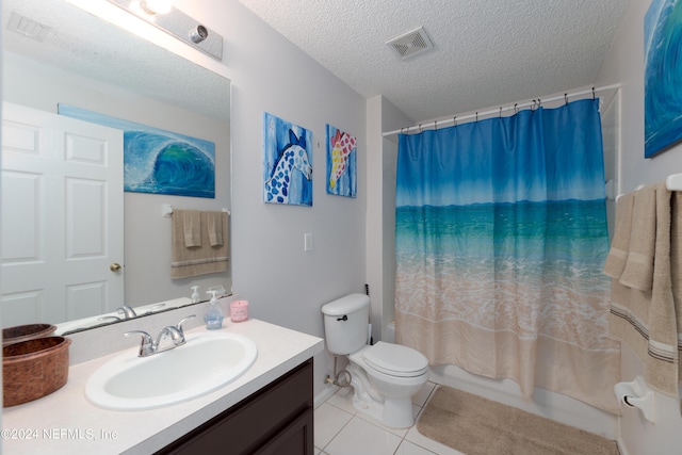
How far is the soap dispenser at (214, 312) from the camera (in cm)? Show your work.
Opposite edges: (214, 290), (214, 330)
Actual span ≈ 17.2 cm
Span in the image = 330 - 290 = 40 px
Focal length ≈ 280 px
Depth = focal length * actual span / span in the image = 280 * 17.2 / 40 = 120.4 cm
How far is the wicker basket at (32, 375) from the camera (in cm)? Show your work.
Opposite edges: (35, 338), (35, 400)
Actual span ≈ 15.9 cm
Span in the image = 400 - 338 = 62 px
Depth = focal length * actual span / span in the image = 280 * 15.9 / 62 = 71.8 cm
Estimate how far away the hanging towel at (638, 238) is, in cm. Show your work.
Opposite edges: (652, 186), (634, 289)
Actual span ≈ 34.2 cm
Span in the image = sqrt((652 - 634)^2 + (289 - 186)^2) = 105 px
Depth = focal length * actual span / span in the image = 280 * 34.2 / 105 = 91.2 cm
